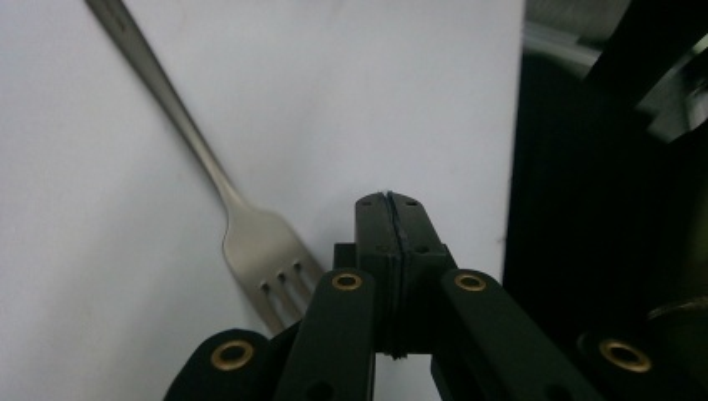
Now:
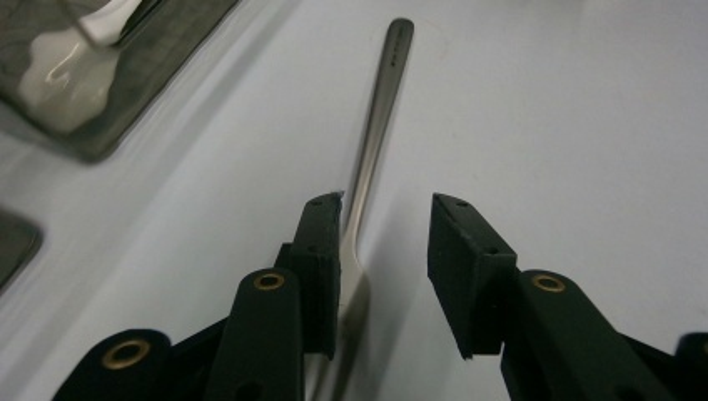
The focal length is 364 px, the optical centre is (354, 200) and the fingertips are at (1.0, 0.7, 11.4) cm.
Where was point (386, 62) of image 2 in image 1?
[112, 25]
